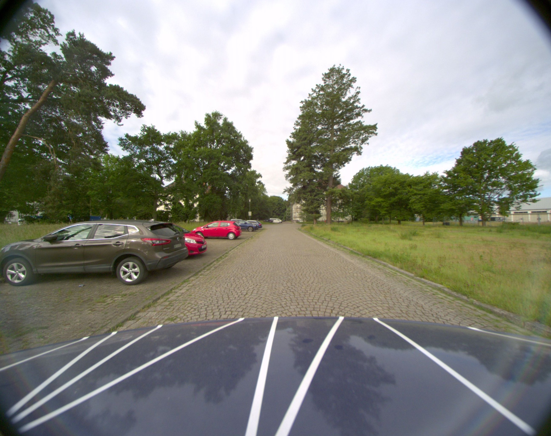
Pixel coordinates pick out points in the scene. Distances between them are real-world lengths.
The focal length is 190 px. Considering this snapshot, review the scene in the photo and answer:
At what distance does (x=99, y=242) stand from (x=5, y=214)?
176 feet

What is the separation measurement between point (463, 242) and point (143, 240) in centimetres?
1665

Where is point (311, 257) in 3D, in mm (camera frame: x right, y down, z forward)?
(1503, 1602, 8387)

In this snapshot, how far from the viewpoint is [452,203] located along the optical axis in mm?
26278

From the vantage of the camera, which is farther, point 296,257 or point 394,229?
point 394,229

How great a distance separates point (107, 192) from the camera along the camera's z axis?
4579cm

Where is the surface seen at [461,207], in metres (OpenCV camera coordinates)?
(25.94, -1.83, 27.20)

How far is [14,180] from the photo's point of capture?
19.2m

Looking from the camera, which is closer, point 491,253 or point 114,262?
point 114,262

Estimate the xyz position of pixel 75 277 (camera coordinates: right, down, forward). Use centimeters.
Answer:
(-478, 135, 459)

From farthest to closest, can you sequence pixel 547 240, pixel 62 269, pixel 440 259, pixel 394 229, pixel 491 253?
1. pixel 394 229
2. pixel 547 240
3. pixel 491 253
4. pixel 440 259
5. pixel 62 269

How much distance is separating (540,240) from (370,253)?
46.1 ft

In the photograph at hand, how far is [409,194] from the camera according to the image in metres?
35.3

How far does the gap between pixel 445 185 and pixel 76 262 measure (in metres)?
40.5

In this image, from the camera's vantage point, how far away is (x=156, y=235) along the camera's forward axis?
5132 millimetres

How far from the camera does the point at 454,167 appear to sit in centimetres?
2668

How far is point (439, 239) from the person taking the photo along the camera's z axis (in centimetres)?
1462

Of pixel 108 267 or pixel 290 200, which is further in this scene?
pixel 290 200

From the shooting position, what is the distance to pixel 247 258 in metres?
8.22

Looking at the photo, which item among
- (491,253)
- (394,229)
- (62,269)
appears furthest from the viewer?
(394,229)

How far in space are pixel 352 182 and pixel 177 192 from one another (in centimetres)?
5325

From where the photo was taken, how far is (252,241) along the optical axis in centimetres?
1475

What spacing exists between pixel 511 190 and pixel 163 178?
48.7 metres
